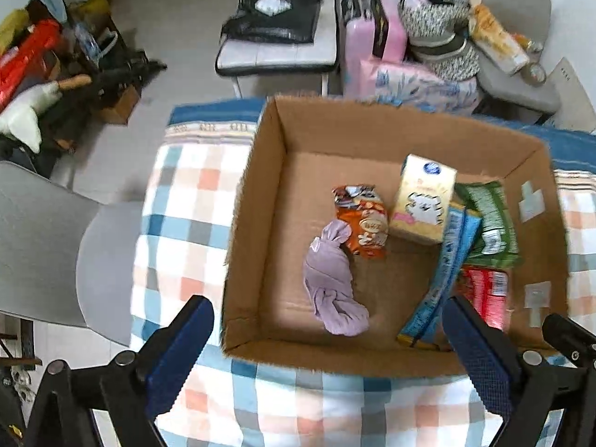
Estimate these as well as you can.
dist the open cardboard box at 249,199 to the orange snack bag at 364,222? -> The orange snack bag at 364,222 lies at a distance from the open cardboard box at 249,199 of about 11.2 cm.
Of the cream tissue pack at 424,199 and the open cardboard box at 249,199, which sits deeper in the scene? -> Comparing the open cardboard box at 249,199 and the cream tissue pack at 424,199, the more distant object is the cream tissue pack.
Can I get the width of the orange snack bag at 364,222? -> The physical width of the orange snack bag at 364,222 comes out to 4.3 cm.
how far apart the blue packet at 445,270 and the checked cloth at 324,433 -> distance from the blue packet at 445,270 to the checked cloth at 324,433 is roughly 22.1 cm
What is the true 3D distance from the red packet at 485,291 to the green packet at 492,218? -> Straight-line distance, the red packet at 485,291 to the green packet at 492,218: 8.1 cm.
